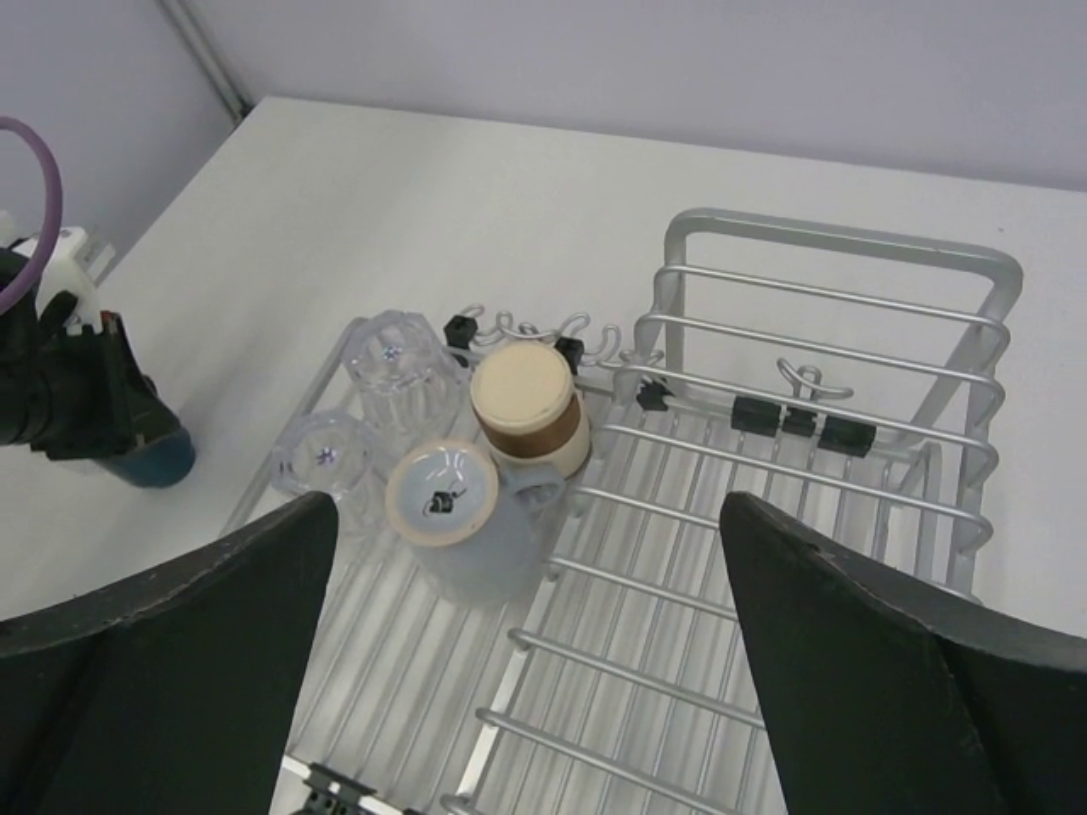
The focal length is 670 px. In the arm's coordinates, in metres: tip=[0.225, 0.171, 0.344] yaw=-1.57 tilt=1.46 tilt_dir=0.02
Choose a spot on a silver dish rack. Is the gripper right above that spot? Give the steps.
Silver dish rack: at (598, 695)
Going straight down, the gripper lands at: (618, 729)
Gap right in the image: about -0.012 m
Gap up in the image: about 0.021 m
Image right, in the arm's axes = (cos(yaw), sin(yaw)) = (cos(-1.57), sin(-1.57)) = (0.001, -1.000)
Image up, in the arm's axes = (-sin(yaw), cos(yaw)) = (1.000, 0.001)
Move = gap right * image right + gap up * image up = -0.012 * (0.001, -1.000) + 0.021 * (1.000, 0.001) = (0.021, 0.012) m
Goal = tip + move = (0.225, 0.171) + (0.021, 0.012) = (0.246, 0.183) m
Length of the move = sqrt(0.021^2 + 0.012^2) = 0.024 m
Lined up (within 0.02 m)? 0.024 >= 0.02, so no
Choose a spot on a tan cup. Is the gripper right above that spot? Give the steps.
Tan cup: at (527, 403)
Going straight down, the gripper lands at: (618, 729)
Gap right in the image: about -0.037 m
Gap up in the image: about 0.166 m
Image right, in the arm's axes = (cos(yaw), sin(yaw)) = (cos(-1.57), sin(-1.57)) = (0.001, -1.000)
Image up, in the arm's axes = (-sin(yaw), cos(yaw)) = (1.000, 0.001)
Move = gap right * image right + gap up * image up = -0.037 * (0.001, -1.000) + 0.166 * (1.000, 0.001) = (0.166, 0.037) m
Goal = tip + move = (0.225, 0.171) + (0.166, 0.037) = (0.391, 0.208) m
Length of the move = sqrt(0.166^2 + 0.037^2) = 0.170 m
Lined up (within 0.02 m)? 0.170 >= 0.02, so no
